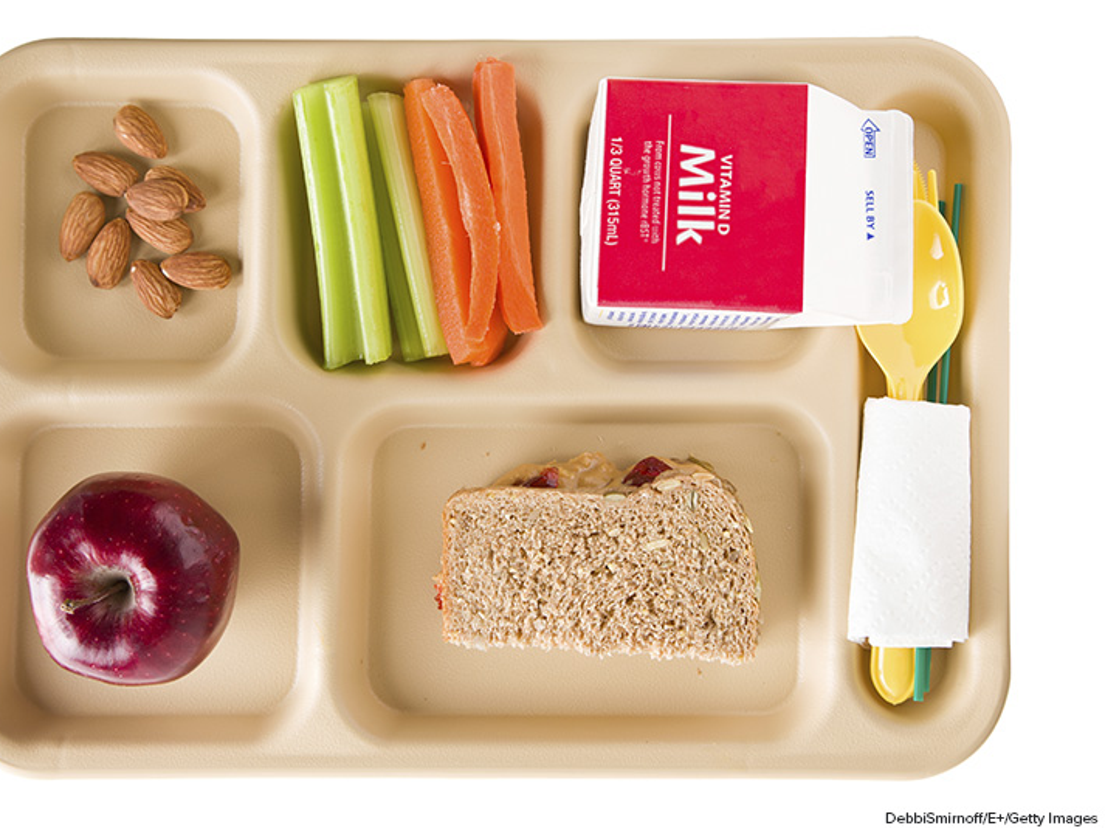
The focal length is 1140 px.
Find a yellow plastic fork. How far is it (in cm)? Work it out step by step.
Pixel: (916, 363)
Endpoints: (884, 698), (935, 172)
Span in pixels = sqrt((935 - 884)**2 + (698 - 172)**2) = 528 px
Actual span ~ 17.7 cm
Distance from the camera = focal length * actual span / span in pixels = 1140 * 17.7 / 528 = 38.2 cm
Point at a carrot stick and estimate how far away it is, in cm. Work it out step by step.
Pixel: (440, 225)
Endpoints: (416, 79), (465, 362)
Span in pixels = sqrt((465 - 416)**2 + (362 - 79)**2) = 287 px
Actual span ~ 9.6 cm
Distance from the camera = focal length * actual span / span in pixels = 1140 * 9.6 / 287 = 38.1 cm
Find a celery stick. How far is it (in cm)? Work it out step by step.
Pixel: (343, 222)
Endpoints: (327, 79), (358, 358)
Span in pixels = sqrt((358 - 327)**2 + (358 - 79)**2) = 281 px
Actual span ~ 9.5 cm
Distance from the camera = focal length * actual span / span in pixels = 1140 * 9.5 / 281 = 38.5 cm
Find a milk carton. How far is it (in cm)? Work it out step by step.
Pixel: (744, 208)
Endpoints: (583, 199), (912, 214)
Span in pixels = sqrt((912 - 583)**2 + (214 - 199)**2) = 329 px
Actual span ~ 10.3 cm
Distance from the camera = focal length * actual span / span in pixels = 1140 * 10.3 / 329 = 35.7 cm
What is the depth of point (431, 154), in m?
0.38
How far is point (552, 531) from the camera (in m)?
0.38
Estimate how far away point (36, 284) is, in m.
0.40
